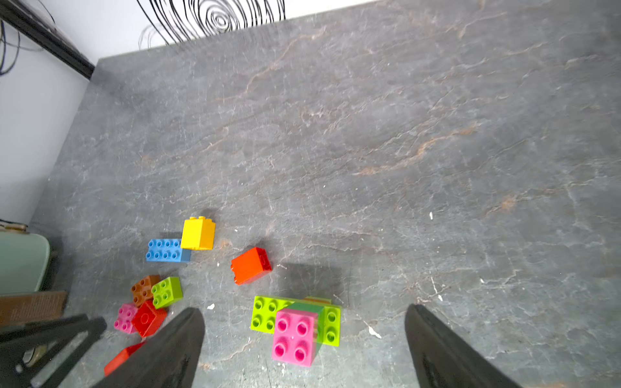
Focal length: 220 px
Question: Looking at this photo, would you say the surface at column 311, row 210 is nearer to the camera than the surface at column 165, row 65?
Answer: yes

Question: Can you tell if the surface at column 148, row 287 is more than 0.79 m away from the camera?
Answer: no

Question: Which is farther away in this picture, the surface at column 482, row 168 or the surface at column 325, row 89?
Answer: surface at column 325, row 89

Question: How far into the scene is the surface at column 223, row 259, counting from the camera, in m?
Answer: 0.328

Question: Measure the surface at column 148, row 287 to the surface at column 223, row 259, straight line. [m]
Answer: 0.117

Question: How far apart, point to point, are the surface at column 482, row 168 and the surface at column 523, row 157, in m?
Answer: 0.048

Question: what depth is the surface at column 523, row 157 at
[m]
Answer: 0.271

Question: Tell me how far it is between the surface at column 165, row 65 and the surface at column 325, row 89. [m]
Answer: 0.396

